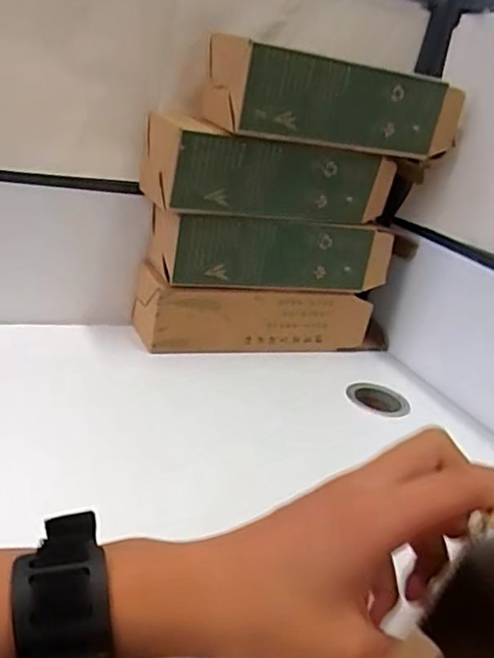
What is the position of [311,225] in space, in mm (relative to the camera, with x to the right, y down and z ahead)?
(58, -94, 588)

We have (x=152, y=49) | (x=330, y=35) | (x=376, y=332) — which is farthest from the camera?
(x=376, y=332)

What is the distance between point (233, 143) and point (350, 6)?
0.19m

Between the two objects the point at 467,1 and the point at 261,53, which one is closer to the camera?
the point at 261,53

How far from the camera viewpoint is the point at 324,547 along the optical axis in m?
0.23

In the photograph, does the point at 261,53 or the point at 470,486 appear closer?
the point at 470,486

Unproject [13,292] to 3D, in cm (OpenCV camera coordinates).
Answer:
(-23.6, -3.6, 61.4)

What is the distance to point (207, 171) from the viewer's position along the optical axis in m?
0.51

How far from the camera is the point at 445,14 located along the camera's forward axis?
61.3cm

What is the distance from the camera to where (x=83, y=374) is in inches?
22.19

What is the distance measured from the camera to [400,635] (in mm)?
224

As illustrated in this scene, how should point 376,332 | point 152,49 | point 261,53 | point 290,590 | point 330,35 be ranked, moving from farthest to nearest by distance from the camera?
point 376,332 > point 330,35 > point 152,49 > point 261,53 > point 290,590

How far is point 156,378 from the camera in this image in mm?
576

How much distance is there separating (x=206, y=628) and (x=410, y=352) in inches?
20.20

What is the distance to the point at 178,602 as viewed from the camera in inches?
8.98

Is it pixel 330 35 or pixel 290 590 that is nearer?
pixel 290 590

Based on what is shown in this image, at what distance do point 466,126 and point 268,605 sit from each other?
20.37 inches

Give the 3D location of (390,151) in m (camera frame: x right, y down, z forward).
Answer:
(0.128, -0.158, 0.583)

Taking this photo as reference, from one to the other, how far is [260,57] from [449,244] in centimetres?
25.7

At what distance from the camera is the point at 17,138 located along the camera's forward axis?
20.21 inches

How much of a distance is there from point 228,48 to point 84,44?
11.8cm

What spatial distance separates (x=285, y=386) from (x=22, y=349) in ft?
0.82

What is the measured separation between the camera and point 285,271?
594 millimetres
